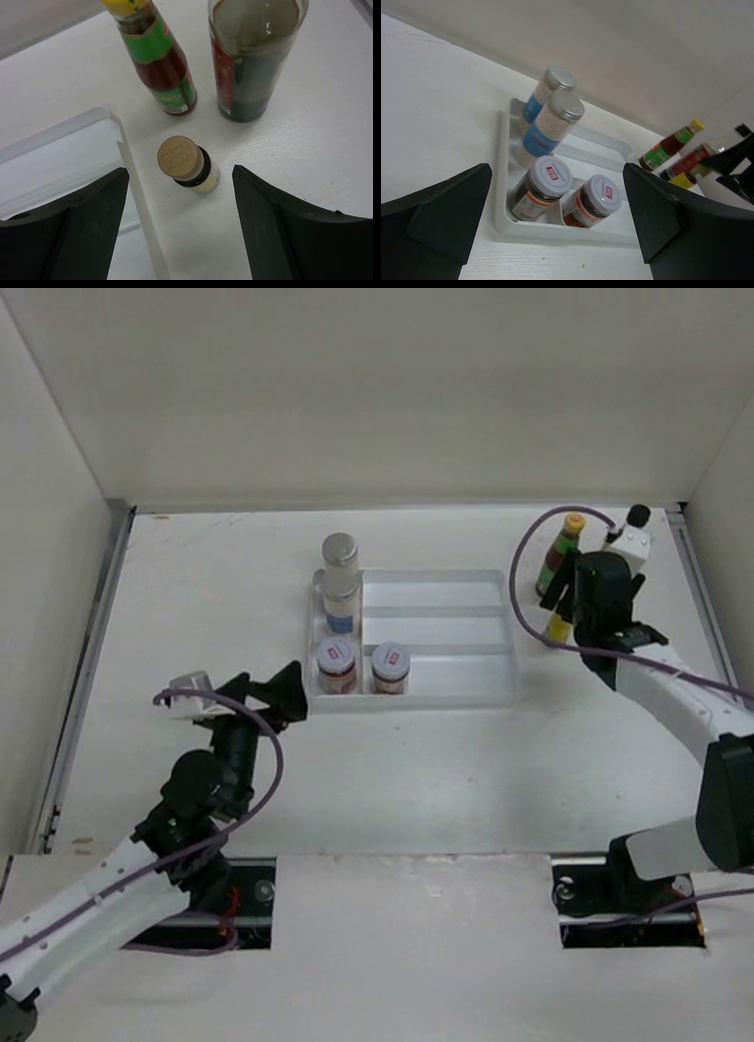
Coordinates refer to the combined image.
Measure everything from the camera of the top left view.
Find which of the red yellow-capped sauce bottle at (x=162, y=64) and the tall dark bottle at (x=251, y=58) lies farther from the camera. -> red yellow-capped sauce bottle
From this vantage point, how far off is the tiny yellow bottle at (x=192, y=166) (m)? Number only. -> 0.147
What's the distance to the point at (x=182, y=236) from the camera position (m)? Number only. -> 0.282
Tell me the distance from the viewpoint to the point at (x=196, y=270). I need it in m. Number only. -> 0.270
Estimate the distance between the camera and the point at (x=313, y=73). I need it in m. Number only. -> 0.304
